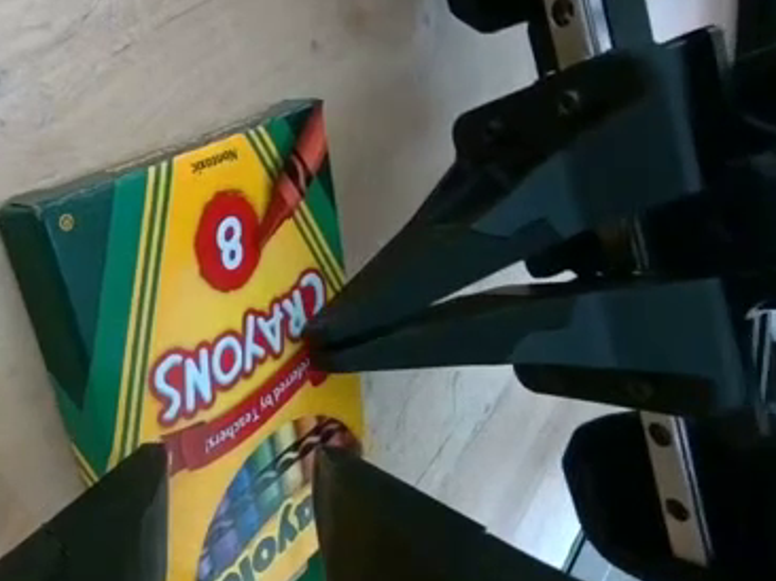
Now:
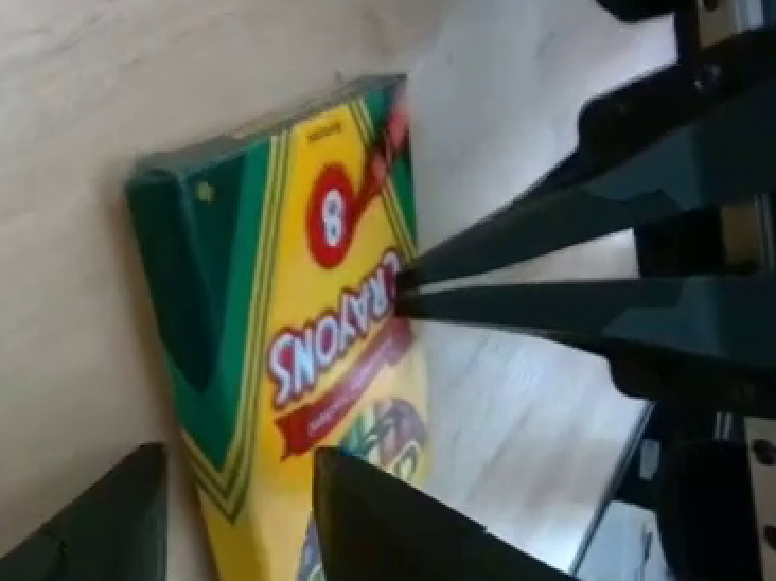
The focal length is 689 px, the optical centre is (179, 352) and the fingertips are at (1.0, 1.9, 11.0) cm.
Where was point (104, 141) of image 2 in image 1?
[101, 118]
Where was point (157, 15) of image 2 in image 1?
[142, 7]
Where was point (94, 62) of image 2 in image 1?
[88, 51]
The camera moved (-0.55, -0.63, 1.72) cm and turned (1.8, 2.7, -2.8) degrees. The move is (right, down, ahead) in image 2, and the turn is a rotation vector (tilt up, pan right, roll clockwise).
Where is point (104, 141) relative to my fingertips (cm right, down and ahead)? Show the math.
In image 1: (101, 118)
Lens distortion: small
Corrected for the turn = (101, 118) rotated by (-1.8, -2.7, 2.8) degrees = (80, 136)
Parallax in x = 80 - 104 = -24 px
Pixels from centre = 80 - 179 = -99 px
Depth = (focal length · move right - pixels from centre · move ahead) / parallax = (689 · (-0.55) - (-99) · 1.72) / (-24) = (-378.95 - (-170.28)) / (-24) = -208.67 / (-24) = 8.7 cm
Right of the camera = (x - centre x) · depth / focal length = (104 - 179) · 8.7 / 689 = -0.9 cm
Down from the camera = (y - centre y) · depth / focal length = (141 - 352) · 8.7 / 689 = -2.7 cm
From the fingertips = (right, down, depth) - fingertips = (-0.9, -2.7, 8.7) - (1.0, 1.9, 11.0) = (-1.9, -4.6, -2.3) cm
Between the fingers? no
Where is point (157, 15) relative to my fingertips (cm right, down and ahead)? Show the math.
In image 1: (142, 7)
Lens distortion: small
Corrected for the turn = (142, 7) rotated by (-1.8, -2.7, 2.8) degrees = (126, 31)
Parallax in x = 126 - 157 = -31 px
Pixels from centre = 126 - 179 = -53 px
Depth = (focal length · move right - pixels from centre · move ahead) / parallax = (689 · (-0.55) - (-53) · 1.72) / (-31) = (-378.95 - (-91.16)) / (-31) = -287.79 / (-31) = 9.3 cm
Right of the camera = (x - centre x) · depth / focal length = (157 - 179) · 9.3 / 689 = -0.3 cm
Down from the camera = (y - centre y) · depth / focal length = (15 - 352) · 9.3 / 689 = -4.5 cm
From the fingertips = (right, down, depth) - fingertips = (-0.3, -4.5, 9.3) - (1.0, 1.9, 11.0) = (-1.3, -6.4, -1.7) cm
Between the fingers? no
